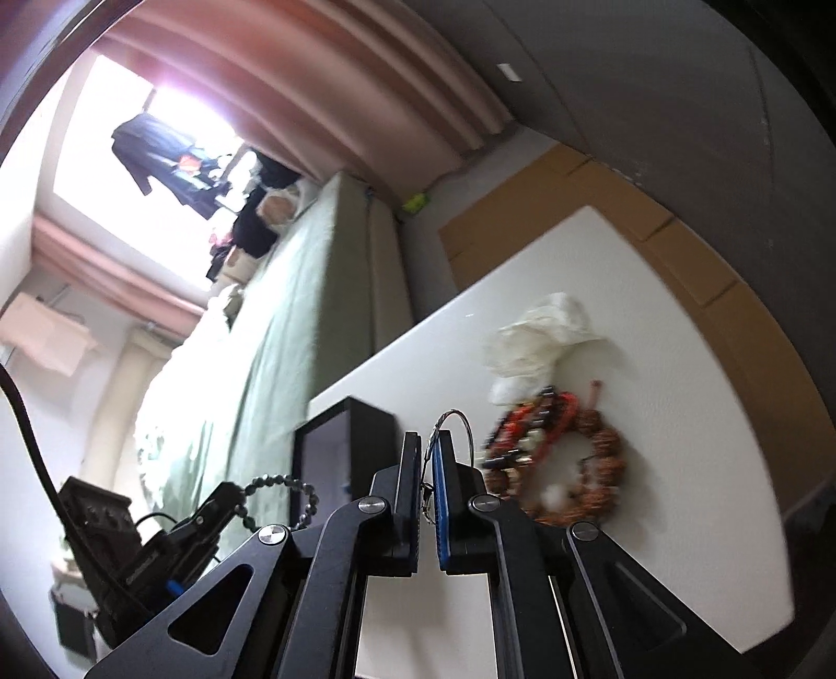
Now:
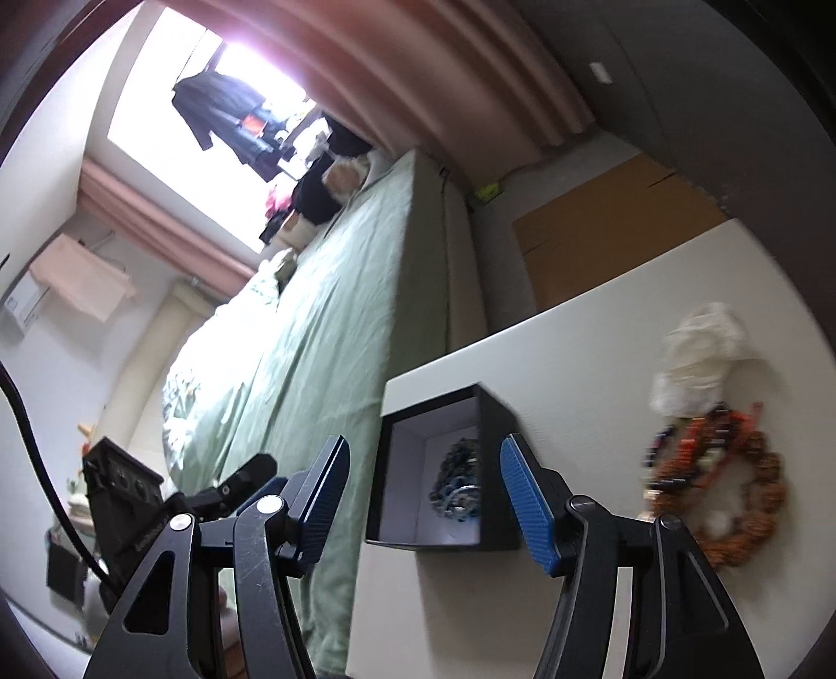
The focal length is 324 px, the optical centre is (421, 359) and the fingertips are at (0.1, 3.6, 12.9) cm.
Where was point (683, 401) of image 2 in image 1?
[512, 390]
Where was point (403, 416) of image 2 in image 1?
[308, 429]
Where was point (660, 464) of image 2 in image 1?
[493, 446]
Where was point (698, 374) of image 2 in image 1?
[528, 363]
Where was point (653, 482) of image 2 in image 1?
[482, 462]
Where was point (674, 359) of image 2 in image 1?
[502, 354]
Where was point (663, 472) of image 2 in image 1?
[489, 453]
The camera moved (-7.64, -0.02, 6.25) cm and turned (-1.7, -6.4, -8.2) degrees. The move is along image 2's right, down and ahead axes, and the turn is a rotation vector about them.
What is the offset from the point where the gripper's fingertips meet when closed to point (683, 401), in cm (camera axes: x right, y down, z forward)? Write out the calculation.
Match in image 1: (512, 390)
Lens distortion: too large to triangulate
Estimated depth ≈ 15.1 cm
Right of the camera ≈ 16.3 cm
Down from the camera ≈ 2.6 cm
Offset = (right, down, depth) − fingertips = (16.3, 2.6, 15.1) − (0.1, 3.6, 12.9) = (16.2, -1.0, 2.2) cm
Is that point where the fingertips would close? no
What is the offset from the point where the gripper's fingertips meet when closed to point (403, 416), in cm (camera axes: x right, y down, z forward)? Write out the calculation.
Match in image 1: (308, 429)
Lens distortion: too large to triangulate
Estimated depth ≈ 27.9 cm
Right of the camera = (x − centre x) × depth ÷ focal length = (403 − 421) × 27.9 ÷ 324 = -1.6 cm
Down from the camera = (y − centre y) × depth ÷ focal length = (416 − 359) × 27.9 ÷ 324 = 4.9 cm
Offset = (right, down, depth) − fingertips = (-1.6, 4.9, 27.9) − (0.1, 3.6, 12.9) = (-1.7, 1.3, 15.0) cm
Is that point where the fingertips would close? no
